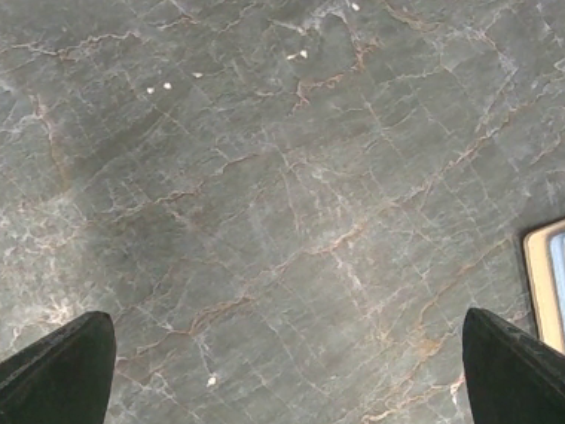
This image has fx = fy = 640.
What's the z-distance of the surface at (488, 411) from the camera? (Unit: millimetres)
roughly 125 mm
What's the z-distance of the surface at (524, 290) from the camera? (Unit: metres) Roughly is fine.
roughly 0.32 m
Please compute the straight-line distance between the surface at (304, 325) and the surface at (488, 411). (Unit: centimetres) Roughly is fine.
roughly 18 cm
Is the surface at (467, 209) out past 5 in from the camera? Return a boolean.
true
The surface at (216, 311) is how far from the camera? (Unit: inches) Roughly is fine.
roughly 11 in
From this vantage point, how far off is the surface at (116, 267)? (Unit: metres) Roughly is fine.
roughly 0.28 m
